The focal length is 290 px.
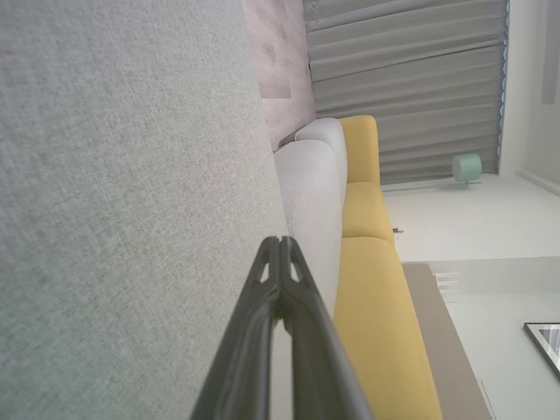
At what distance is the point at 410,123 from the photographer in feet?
11.14

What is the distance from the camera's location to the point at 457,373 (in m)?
1.13

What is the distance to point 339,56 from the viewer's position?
10.860ft

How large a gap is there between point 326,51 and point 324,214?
3.04 m

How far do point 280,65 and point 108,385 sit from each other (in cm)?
215.2

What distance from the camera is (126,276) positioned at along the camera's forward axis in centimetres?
13.0

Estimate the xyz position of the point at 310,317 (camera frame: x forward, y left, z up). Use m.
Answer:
(0.069, -0.008, -0.026)

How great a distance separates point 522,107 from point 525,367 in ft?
9.21

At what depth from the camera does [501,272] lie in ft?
5.92

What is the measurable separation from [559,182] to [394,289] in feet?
8.50

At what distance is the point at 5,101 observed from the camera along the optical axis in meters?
0.09

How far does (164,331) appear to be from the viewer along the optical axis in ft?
0.48

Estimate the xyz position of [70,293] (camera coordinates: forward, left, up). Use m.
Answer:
(0.106, 0.081, -0.032)

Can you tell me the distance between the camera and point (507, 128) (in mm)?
3031

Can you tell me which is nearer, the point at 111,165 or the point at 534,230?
the point at 111,165

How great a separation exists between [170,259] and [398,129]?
147.35 inches

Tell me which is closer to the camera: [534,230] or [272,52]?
[272,52]

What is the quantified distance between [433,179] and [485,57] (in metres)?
1.38

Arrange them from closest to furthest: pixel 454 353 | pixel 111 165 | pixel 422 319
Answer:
pixel 111 165, pixel 454 353, pixel 422 319

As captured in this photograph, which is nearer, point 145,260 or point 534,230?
point 145,260

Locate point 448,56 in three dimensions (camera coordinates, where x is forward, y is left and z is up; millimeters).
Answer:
(3066, -1801, 1643)

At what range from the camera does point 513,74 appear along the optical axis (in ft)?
9.35

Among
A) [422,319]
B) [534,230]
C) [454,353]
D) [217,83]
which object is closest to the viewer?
[217,83]
